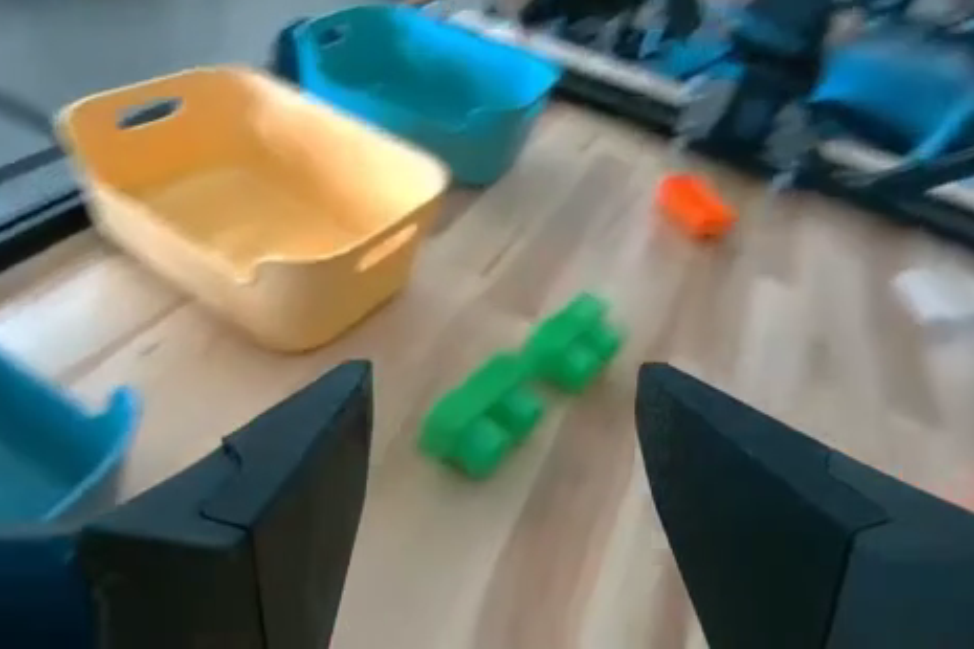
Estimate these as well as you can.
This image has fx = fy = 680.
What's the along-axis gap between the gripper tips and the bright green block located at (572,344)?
~25.9 cm.
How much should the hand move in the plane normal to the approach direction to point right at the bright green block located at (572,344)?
Right by 5.6 cm, down by 11.4 cm.
